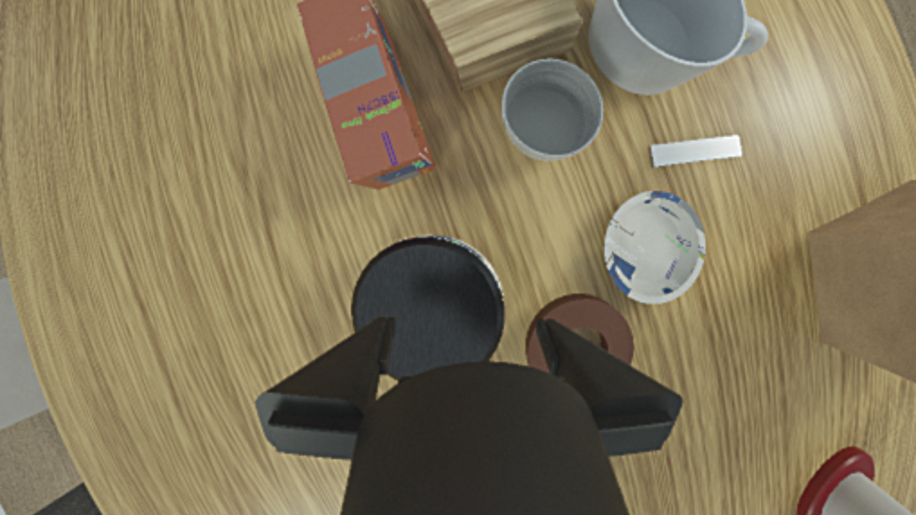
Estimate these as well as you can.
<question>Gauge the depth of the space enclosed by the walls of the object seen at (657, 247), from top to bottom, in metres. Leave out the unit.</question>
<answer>0.011</answer>
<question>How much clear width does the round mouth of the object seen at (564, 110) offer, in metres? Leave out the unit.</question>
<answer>0.050</answer>
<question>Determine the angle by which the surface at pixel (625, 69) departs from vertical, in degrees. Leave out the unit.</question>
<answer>4</answer>
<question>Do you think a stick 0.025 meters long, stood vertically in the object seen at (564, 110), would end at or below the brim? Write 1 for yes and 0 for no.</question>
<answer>1</answer>
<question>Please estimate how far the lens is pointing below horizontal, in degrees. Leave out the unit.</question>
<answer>83</answer>
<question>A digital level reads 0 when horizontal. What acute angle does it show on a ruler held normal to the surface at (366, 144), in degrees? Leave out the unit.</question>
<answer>90</answer>
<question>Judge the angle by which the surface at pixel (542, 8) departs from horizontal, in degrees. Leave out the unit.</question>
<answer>0</answer>
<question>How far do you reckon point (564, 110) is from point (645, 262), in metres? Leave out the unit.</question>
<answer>0.103</answer>
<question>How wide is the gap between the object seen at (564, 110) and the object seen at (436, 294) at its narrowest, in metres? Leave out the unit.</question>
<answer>0.059</answer>
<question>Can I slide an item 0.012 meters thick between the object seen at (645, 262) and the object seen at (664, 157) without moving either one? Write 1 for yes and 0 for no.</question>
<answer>1</answer>
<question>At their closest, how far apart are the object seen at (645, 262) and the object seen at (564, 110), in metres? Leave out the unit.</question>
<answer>0.041</answer>
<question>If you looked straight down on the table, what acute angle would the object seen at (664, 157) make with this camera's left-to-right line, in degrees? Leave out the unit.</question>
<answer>9</answer>
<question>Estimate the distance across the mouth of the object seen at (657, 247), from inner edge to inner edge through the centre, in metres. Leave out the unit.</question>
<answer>0.057</answer>
